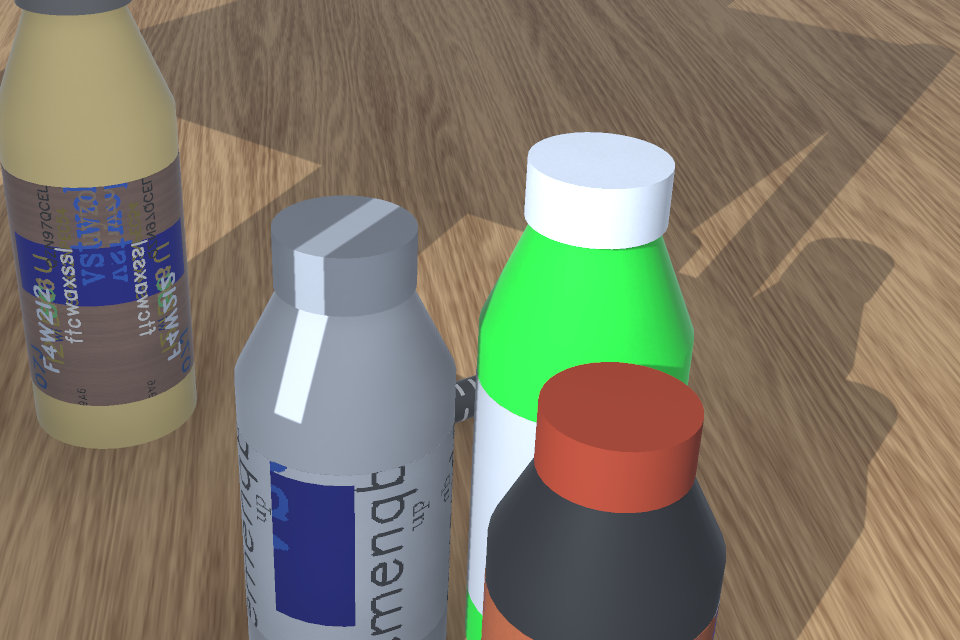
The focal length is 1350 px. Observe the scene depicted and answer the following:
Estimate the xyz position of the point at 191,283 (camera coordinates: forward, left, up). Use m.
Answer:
(0.488, 0.104, 0.013)

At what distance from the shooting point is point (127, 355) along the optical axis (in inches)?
15.11

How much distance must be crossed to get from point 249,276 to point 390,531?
8.86 inches

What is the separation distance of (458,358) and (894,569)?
0.156 meters

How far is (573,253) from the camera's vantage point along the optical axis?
27.2 centimetres

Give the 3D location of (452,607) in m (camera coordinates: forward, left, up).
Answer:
(0.343, 0.007, -0.073)

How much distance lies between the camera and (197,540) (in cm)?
36.2

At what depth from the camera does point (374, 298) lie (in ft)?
0.885

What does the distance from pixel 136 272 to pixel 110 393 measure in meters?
0.039

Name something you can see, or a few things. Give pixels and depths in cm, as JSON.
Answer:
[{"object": "bottle", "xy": [607, 517], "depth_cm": 23.9}]

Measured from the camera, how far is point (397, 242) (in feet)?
0.888

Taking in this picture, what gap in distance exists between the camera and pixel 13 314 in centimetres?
46.3

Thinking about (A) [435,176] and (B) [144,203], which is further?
(A) [435,176]

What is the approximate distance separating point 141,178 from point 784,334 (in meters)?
0.230

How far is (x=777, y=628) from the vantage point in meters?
0.341

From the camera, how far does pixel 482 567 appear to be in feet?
1.025

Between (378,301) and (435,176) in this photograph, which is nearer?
(378,301)

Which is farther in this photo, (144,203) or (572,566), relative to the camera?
(144,203)
